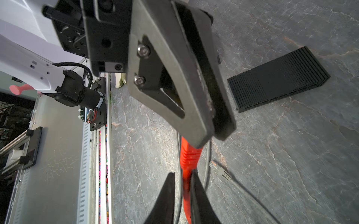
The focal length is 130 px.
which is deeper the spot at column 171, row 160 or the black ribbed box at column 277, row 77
spot at column 171, row 160
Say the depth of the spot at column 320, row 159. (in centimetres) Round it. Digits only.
19
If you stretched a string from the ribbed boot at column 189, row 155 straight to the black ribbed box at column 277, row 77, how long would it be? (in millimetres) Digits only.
240
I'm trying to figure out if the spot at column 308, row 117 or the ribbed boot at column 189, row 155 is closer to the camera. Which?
ribbed boot at column 189, row 155
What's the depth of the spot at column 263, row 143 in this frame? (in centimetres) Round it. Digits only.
23
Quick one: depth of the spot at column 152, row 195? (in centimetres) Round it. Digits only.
28
